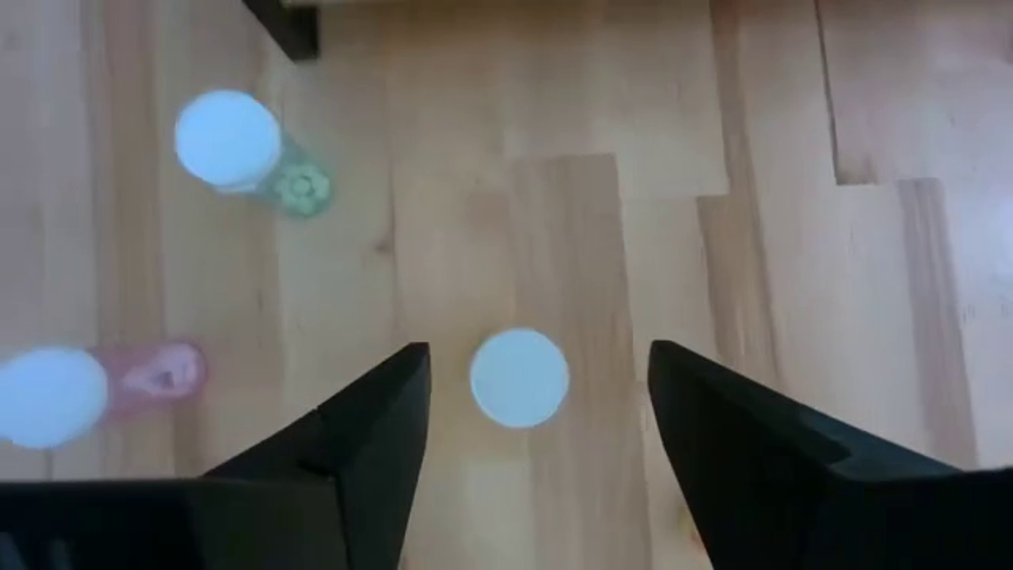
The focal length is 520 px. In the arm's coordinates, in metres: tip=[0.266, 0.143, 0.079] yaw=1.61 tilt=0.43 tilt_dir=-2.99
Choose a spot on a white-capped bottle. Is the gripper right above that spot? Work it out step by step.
White-capped bottle: at (521, 379)
Going straight down, the gripper lands at: (546, 356)
Offset right in the image ≈ -0.007 m
Offset up in the image ≈ -0.006 m
Image right, in the arm's axes = (cos(yaw), sin(yaw)) = (cos(1.61), sin(1.61)) = (-0.039, 0.999)
Image up, in the arm's axes = (-sin(yaw), cos(yaw)) = (-0.999, -0.039)
Move = offset right * image right + offset up * image up = -0.007 * (-0.039, 0.999) + (-0.006) * (-0.999, -0.039) = (0.006, -0.007) m
Goal = tip + move = (0.266, 0.143) + (0.006, -0.007) = (0.272, 0.136) m
Length of the move = sqrt(0.006^2 + (-0.007)^2) = 0.009 m
Lined up (within 0.02 m)? 0.009 < 0.02, so yes
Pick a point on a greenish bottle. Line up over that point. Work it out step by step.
Greenish bottle: at (228, 140)
Going straight down, the gripper lands at: (546, 356)
Offset right in the image ≈ -0.086 m
Offset up in the image ≈ 0.058 m
Image right, in the arm's axes = (cos(yaw), sin(yaw)) = (cos(1.61), sin(1.61)) = (-0.039, 0.999)
Image up, in the arm's axes = (-sin(yaw), cos(yaw)) = (-0.999, -0.039)
Move = offset right * image right + offset up * image up = -0.086 * (-0.039, 0.999) + 0.058 * (-0.999, -0.039) = (-0.055, -0.088) m
Goal = tip + move = (0.266, 0.143) + (-0.055, -0.088) = (0.211, 0.055) m
Length of the move = sqrt((-0.055)^2 + (-0.088)^2) = 0.104 m
Lined up to begin with (within 0.02 m)? 0.104 >= 0.02, so no
